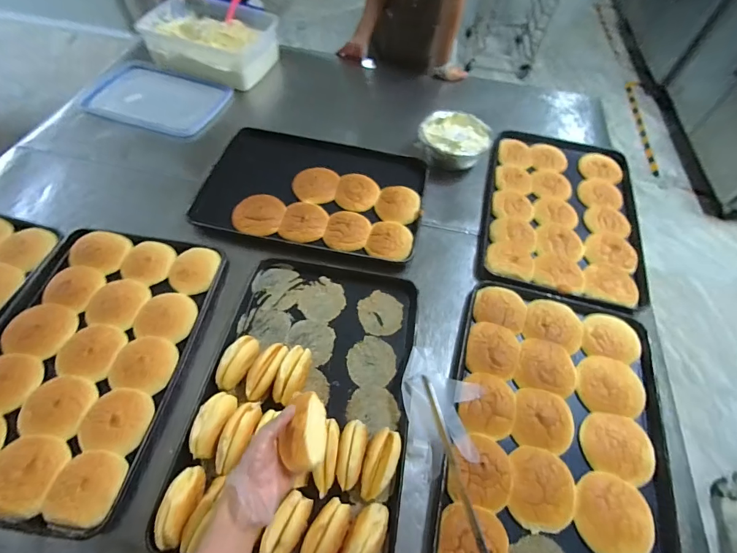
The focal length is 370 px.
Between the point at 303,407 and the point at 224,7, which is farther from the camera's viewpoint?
the point at 224,7

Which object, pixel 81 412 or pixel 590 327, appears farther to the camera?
pixel 590 327

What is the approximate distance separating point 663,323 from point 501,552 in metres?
1.54

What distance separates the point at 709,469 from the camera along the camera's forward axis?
1.34 meters

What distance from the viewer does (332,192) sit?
1.01m

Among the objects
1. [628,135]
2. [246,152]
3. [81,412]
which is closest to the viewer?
[81,412]

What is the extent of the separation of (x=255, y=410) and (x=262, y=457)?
207mm

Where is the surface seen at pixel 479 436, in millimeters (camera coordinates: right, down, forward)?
(208, 300, 694)

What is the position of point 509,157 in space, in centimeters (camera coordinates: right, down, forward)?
(41.6, -35.1, 109.2)

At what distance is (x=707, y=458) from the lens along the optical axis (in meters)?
1.36

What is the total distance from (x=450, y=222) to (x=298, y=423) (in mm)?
664

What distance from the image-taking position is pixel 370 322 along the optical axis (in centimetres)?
83.9

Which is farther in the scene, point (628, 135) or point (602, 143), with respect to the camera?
point (628, 135)

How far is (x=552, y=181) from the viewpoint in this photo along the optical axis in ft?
3.44

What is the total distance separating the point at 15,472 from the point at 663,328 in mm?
2163

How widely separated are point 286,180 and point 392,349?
556 millimetres

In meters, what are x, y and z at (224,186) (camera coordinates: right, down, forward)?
(-0.381, -0.237, 0.978)

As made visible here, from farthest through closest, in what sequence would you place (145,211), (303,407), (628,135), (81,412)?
1. (628,135)
2. (145,211)
3. (81,412)
4. (303,407)

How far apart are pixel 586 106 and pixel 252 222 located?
45.80 inches

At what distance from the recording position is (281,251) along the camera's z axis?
0.91 m

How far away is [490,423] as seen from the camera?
28.01 inches

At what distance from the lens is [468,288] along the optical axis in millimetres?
882

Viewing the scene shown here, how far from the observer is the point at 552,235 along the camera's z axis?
948mm
